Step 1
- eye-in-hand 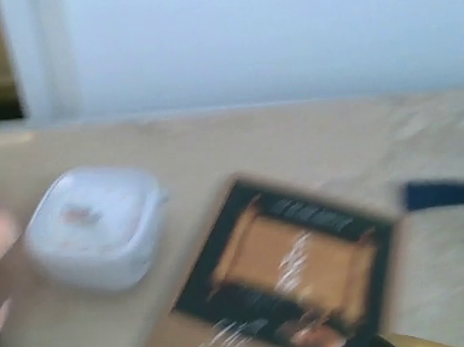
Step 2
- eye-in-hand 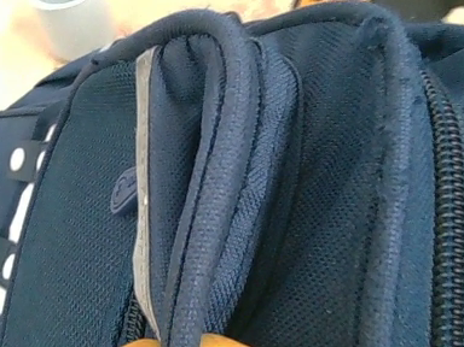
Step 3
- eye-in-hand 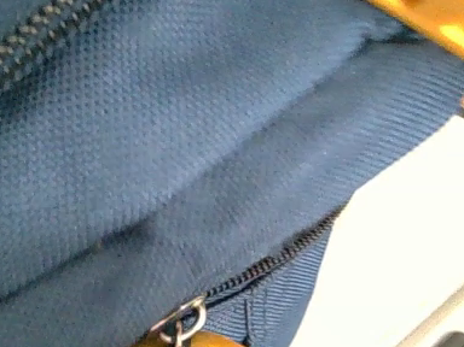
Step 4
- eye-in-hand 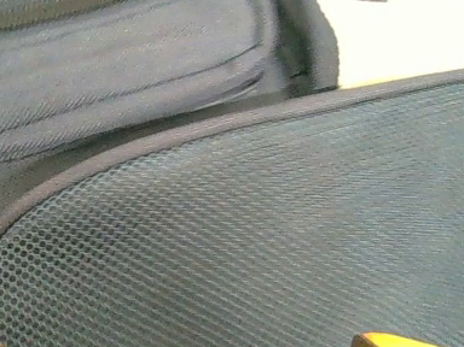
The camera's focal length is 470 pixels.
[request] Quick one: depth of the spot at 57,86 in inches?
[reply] 5.0
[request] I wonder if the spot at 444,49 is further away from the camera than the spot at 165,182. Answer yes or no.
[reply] yes
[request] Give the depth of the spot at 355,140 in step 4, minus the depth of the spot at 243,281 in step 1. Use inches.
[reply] -7.6
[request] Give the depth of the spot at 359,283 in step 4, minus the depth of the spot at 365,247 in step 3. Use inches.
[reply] -10.3
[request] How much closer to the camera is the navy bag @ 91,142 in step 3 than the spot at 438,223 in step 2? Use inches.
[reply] 1.3
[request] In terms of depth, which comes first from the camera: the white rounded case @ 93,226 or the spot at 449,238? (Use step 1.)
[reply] white rounded case @ 93,226
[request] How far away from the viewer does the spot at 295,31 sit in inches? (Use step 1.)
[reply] 20.9
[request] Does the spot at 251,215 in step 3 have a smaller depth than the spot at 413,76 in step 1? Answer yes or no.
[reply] yes
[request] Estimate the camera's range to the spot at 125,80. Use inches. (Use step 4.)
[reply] 5.3
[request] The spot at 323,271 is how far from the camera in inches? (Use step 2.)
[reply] 3.5
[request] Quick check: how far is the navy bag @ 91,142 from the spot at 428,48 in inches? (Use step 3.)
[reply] 2.2
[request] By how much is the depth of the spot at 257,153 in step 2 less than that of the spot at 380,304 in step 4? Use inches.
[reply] 1.6
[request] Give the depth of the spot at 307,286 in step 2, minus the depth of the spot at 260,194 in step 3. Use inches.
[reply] 0.8
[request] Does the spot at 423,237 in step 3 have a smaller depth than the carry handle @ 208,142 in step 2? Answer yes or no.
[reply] no
